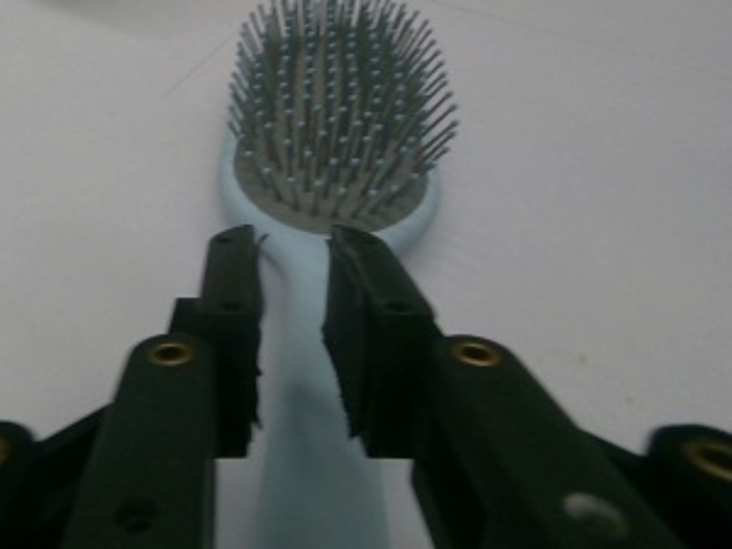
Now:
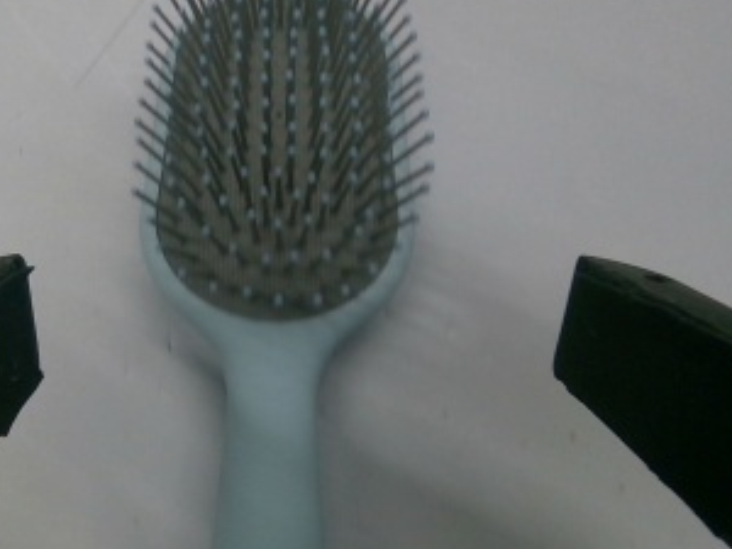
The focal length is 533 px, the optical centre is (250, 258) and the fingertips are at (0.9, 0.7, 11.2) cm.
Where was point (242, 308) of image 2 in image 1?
[303, 223]
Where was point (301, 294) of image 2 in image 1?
[352, 213]
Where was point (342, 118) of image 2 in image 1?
[386, 97]
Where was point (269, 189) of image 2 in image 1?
[328, 140]
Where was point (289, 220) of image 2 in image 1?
[342, 158]
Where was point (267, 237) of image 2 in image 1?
[324, 170]
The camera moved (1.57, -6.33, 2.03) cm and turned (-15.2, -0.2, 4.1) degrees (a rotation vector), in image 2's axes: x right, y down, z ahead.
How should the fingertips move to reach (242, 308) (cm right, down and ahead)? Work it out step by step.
Same point in image 1: (303, 223)
Lens distortion: small
With the camera's turn undone = (303, 223) rotated by (15.2, 0.2, -4.1) degrees = (300, 71)
Parallax in y = 71 - 308 = -237 px
Pixels from centre = 71 - 258 = -187 px
Depth = (focal length · move down - pixels from centre · move ahead) / parallax = (533 · (-6.33) - (-187) · 2.03) / (-237) = (-3373.89 - (-379.61)) / (-237) = -2994.28 / (-237) = 12.6 cm
Right of the camera = (x - centre x) · depth / focal length = (242 - 250) · 12.6 / 533 = -0.2 cm
Down from the camera = (y - centre y) · depth / focal length = (308 - 258) · 12.6 / 533 = 1.2 cm
Offset = (right, down, depth) - fingertips = (-0.2, 1.2, 12.6) - (0.9, 0.7, 11.2) = (-1.1, 0.5, 1.4) cm
Between the fingers? maybe
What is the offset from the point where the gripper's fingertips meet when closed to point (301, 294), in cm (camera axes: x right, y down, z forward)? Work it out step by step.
Same point in image 1: (352, 213)
Lens distortion: small
With the camera's turn undone = (352, 213) rotated by (15.2, 0.2, -4.1) degrees = (351, 56)
Parallax in y = 56 - 294 = -238 px
Pixels from centre = 56 - 258 = -202 px
Depth = (focal length · move down - pixels from centre · move ahead) / parallax = (533 · (-6.33) - (-202) · 2.03) / (-238) = (-3373.89 - (-410.06)) / (-238) = -2963.83 / (-238) = 12.5 cm
Right of the camera = (x - centre x) · depth / focal length = (301 - 250) · 12.5 / 533 = 1.2 cm
Down from the camera = (y - centre y) · depth / focal length = (294 - 258) · 12.5 / 533 = 0.8 cm
Offset = (right, down, depth) - fingertips = (1.2, 0.8, 12.5) - (0.9, 0.7, 11.2) = (0.3, 0.1, 1.3) cm
Between the fingers? maybe
